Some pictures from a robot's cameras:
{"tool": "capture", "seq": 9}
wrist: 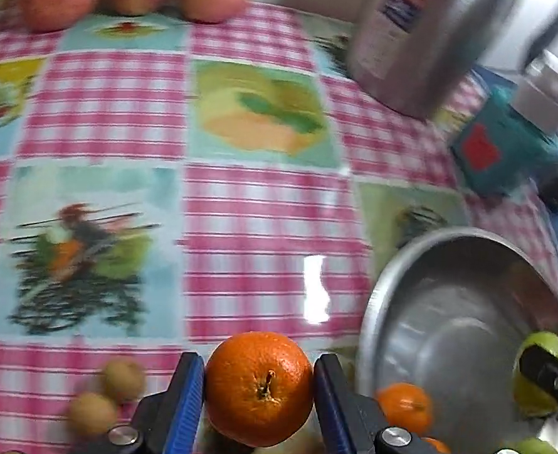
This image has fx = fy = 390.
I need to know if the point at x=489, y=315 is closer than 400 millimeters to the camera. Yes.
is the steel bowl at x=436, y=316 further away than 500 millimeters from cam No.
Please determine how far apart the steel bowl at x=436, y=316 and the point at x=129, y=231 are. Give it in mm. 216 millimeters.
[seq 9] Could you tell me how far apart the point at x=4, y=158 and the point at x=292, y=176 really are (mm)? 208 millimeters.
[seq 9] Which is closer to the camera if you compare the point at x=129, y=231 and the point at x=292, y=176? The point at x=129, y=231.
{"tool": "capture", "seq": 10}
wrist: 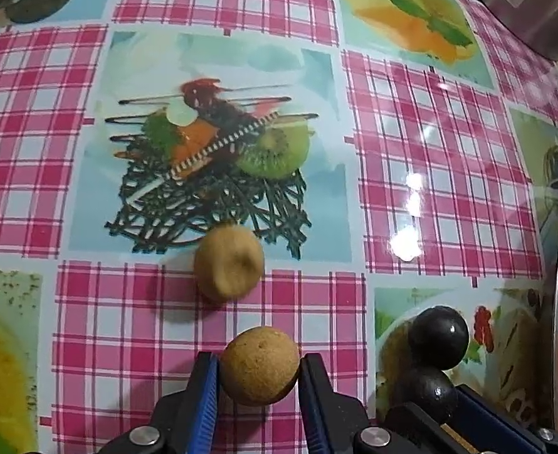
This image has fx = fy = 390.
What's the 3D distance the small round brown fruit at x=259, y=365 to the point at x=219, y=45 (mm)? 150 millimeters.
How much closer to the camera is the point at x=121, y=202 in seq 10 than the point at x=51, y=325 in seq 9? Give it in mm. 39 millimeters.
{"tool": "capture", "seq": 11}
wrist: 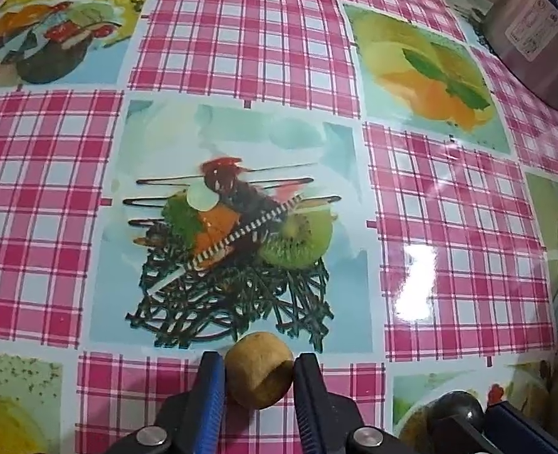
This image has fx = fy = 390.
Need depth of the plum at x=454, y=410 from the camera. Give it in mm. 131 millimeters.
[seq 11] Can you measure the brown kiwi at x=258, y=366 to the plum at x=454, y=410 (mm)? 83 millimeters.
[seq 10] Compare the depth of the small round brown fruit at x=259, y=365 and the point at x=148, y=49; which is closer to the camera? The small round brown fruit at x=259, y=365.
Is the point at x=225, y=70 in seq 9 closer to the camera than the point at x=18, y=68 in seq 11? No.
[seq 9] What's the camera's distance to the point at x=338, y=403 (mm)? 86 millimeters.
